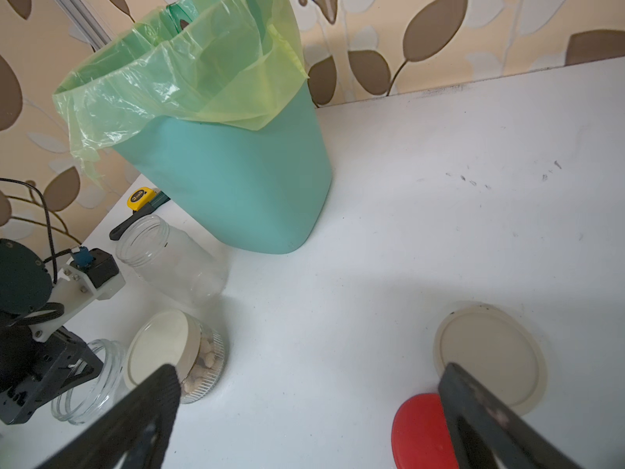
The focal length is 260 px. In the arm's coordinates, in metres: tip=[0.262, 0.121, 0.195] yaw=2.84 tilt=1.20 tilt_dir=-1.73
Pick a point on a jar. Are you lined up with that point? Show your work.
Jar: pixel (157, 248)
Going straight down, the gripper lands at: (384, 434)
Offset right in the picture ≈ -0.211 m
Offset up in the picture ≈ 0.157 m
Picture right, in the arm's axes = (cos(yaw), sin(yaw)) = (cos(2.84), sin(2.84)) = (-0.955, 0.297)
Picture up, in the arm's axes = (-sin(yaw), cos(yaw)) = (-0.297, -0.955)
Move = offset right × picture right + offset up × picture up = -0.211 × (-0.955, 0.297) + 0.157 × (-0.297, -0.955) = (0.155, -0.213) m
New position = tip + move = (0.262, 0.121) + (0.155, -0.213) = (0.417, -0.092) m
Distance to move = √(0.155² + (-0.213)²) = 0.263 m
Lined up (within 0.02 m)? 0.263 ≥ 0.02, so no
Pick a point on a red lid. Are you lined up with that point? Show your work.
Red lid: pixel (421, 439)
Going straight down, the gripper lands at: (384, 434)
Offset right in the picture ≈ 0.030 m
Offset up in the picture ≈ -0.005 m
Picture right, in the arm's axes = (cos(yaw), sin(yaw)) = (cos(2.84), sin(2.84)) = (-0.955, 0.297)
Picture up, in the arm's axes = (-sin(yaw), cos(yaw)) = (-0.297, -0.955)
Move = offset right × picture right + offset up × picture up = 0.030 × (-0.955, 0.297) + (-0.005) × (-0.297, -0.955) = (-0.027, 0.014) m
New position = tip + move = (0.262, 0.121) + (-0.027, 0.014) = (0.235, 0.135) m
Distance to move = √((-0.027)² + 0.014²) = 0.030 m
Lined up (within 0.02 m)? 0.030 ≥ 0.02, so no
